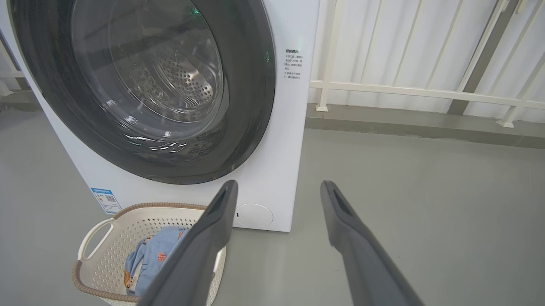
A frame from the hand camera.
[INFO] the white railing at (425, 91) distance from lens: 1.118 metres
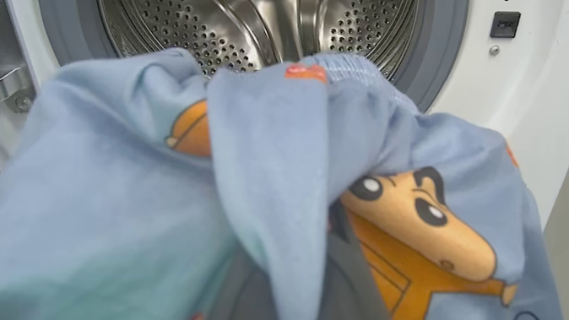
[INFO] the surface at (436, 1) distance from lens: 0.303 metres
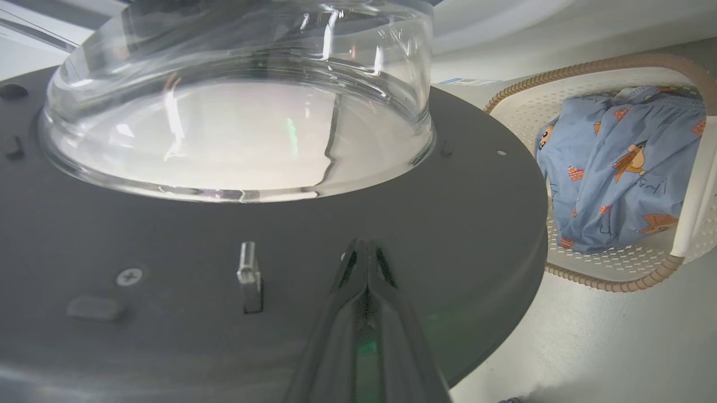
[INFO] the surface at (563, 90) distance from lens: 0.375 metres
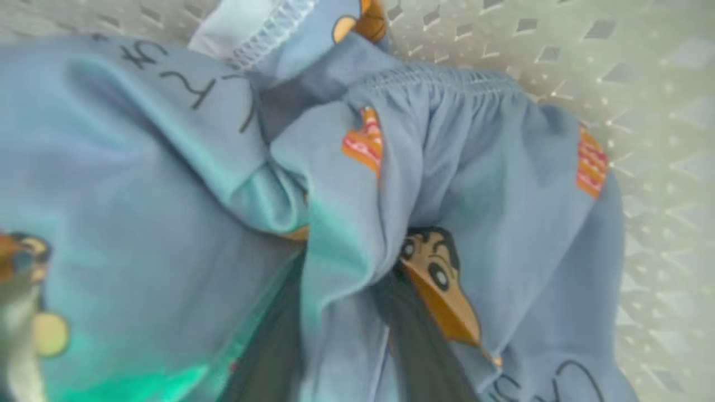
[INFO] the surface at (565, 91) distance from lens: 0.136 metres
